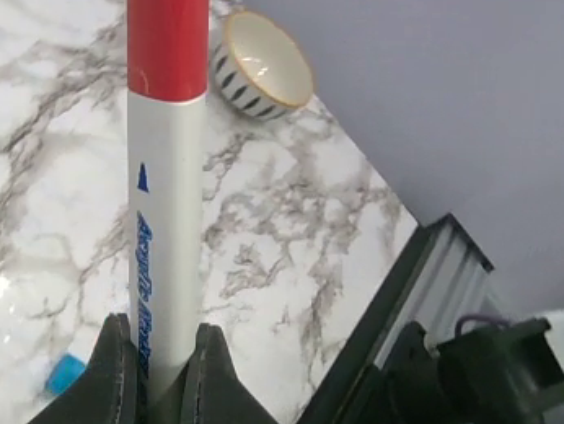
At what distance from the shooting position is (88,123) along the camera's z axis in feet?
1.670

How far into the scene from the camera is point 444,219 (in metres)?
0.849

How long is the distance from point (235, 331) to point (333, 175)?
0.878 ft

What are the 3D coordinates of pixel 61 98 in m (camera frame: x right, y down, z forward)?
(-0.177, -0.091, 0.501)

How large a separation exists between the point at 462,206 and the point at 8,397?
614 mm

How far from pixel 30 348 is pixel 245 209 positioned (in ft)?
0.843

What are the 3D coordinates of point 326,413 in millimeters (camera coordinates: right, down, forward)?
(37, 169, 535)

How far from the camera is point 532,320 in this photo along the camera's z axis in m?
0.509

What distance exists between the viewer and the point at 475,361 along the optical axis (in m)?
0.508

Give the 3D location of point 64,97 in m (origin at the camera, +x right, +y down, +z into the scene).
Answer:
(-0.176, -0.093, 0.505)

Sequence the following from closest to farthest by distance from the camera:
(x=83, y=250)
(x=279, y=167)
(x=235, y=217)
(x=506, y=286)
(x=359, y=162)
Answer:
(x=83, y=250), (x=235, y=217), (x=279, y=167), (x=359, y=162), (x=506, y=286)

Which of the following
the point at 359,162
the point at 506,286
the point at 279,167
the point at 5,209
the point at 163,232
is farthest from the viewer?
the point at 506,286

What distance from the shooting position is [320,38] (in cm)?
80.0

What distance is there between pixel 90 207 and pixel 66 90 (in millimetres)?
109

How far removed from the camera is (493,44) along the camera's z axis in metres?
0.733

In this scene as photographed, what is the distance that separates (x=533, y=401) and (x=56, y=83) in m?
0.442

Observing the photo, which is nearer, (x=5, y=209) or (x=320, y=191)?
(x=5, y=209)

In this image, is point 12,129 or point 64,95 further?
point 64,95

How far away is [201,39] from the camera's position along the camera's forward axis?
9.4cm

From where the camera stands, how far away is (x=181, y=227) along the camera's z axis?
0.337 ft

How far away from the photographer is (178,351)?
0.112 meters

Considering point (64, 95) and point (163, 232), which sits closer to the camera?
point (163, 232)

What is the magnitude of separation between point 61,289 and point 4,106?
0.487 feet
